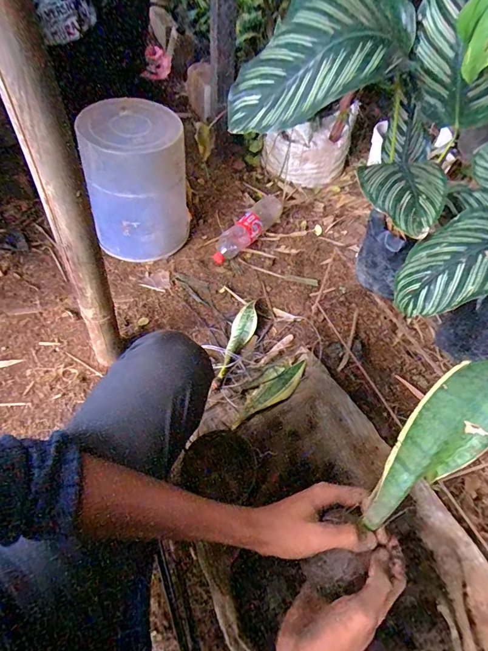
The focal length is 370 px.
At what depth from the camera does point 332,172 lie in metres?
1.402

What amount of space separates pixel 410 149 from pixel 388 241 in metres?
0.149

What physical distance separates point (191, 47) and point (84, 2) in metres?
0.741

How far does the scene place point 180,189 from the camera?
3.470 ft

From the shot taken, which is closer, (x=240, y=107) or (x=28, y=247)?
(x=240, y=107)

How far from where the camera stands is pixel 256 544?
1.181 ft

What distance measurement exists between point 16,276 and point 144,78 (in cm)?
127.1

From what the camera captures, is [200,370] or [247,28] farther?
[247,28]

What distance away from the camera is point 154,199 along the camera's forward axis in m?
1.031

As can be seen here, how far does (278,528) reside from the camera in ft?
1.163

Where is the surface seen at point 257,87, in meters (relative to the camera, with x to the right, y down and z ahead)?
(0.019, -0.344, 0.536)

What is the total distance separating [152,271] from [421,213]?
0.815m

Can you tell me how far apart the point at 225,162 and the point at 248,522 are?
1272 mm

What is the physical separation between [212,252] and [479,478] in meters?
0.923

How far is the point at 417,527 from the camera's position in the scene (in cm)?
77.4

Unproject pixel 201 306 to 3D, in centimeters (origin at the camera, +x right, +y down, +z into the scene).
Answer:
(-12.4, -5.4, 107.7)

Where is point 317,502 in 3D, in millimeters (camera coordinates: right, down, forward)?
(74, 178, 374)

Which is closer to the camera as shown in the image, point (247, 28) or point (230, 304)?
point (230, 304)

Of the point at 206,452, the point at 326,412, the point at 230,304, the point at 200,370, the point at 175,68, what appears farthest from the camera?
the point at 175,68

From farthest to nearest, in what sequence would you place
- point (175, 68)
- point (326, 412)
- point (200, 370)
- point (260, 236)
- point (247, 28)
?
point (175, 68)
point (247, 28)
point (260, 236)
point (326, 412)
point (200, 370)

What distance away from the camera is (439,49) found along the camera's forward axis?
0.491 m

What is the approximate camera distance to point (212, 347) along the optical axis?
3.226 feet

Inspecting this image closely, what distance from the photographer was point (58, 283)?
1.085 meters
